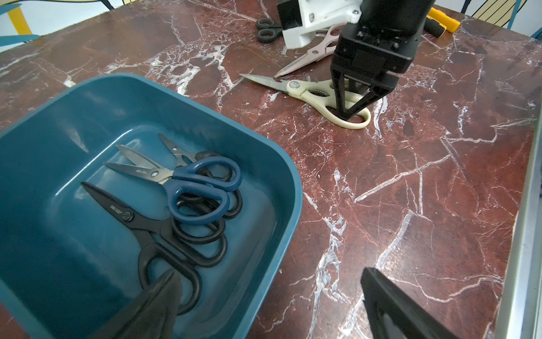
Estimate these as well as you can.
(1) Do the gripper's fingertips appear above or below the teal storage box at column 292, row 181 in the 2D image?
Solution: below
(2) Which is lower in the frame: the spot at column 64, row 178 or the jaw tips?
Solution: the jaw tips
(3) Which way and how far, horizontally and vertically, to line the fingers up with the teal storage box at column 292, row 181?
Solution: right: 0.7 inches, up: 0.6 inches
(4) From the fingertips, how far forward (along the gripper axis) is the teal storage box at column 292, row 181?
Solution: 2.4 inches
